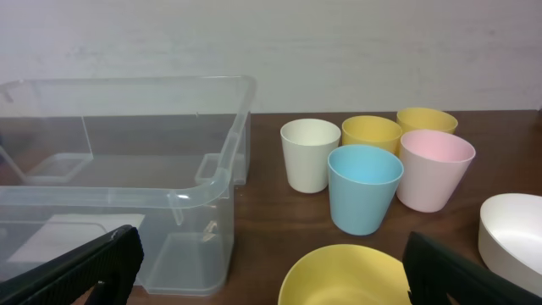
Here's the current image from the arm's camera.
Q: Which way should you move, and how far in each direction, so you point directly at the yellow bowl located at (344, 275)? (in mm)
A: right 68 mm and down 135 mm
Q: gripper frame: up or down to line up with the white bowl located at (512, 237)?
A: down
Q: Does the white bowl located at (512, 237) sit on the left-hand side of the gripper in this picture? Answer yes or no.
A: no
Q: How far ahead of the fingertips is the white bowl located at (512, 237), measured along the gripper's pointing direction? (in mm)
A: ~160 mm
